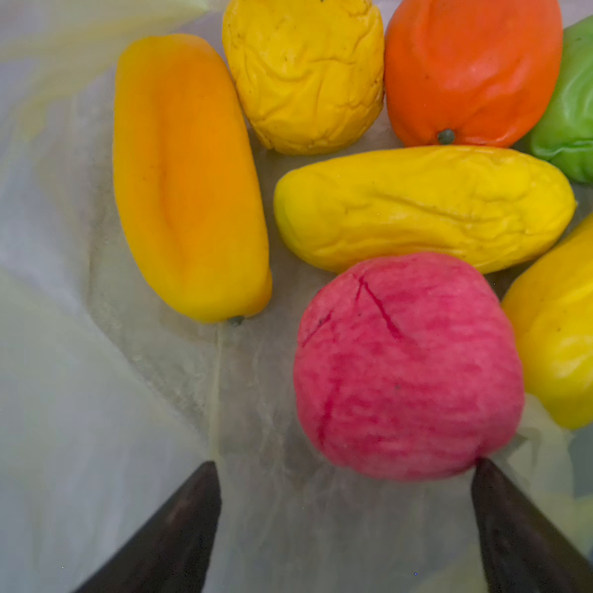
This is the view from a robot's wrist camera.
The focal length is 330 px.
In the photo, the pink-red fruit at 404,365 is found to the right of the gripper.
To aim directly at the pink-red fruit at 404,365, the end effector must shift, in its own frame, up.
